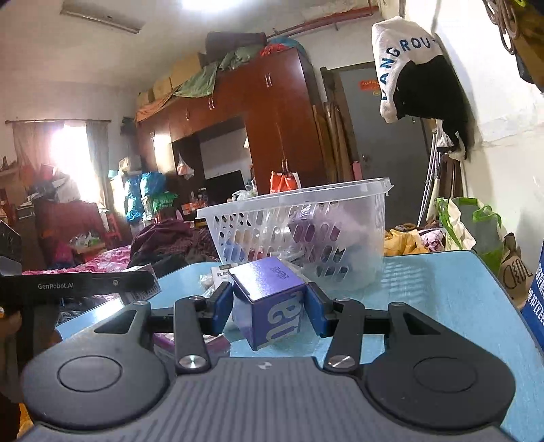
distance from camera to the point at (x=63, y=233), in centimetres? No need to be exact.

approx. 219cm

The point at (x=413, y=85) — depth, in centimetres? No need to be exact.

approx. 93cm

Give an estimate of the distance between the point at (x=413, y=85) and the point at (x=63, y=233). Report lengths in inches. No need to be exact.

approx. 133in

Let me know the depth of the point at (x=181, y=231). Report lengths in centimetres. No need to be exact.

approx. 150cm

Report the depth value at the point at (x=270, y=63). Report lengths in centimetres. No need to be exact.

approx. 231cm

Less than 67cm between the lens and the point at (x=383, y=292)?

yes

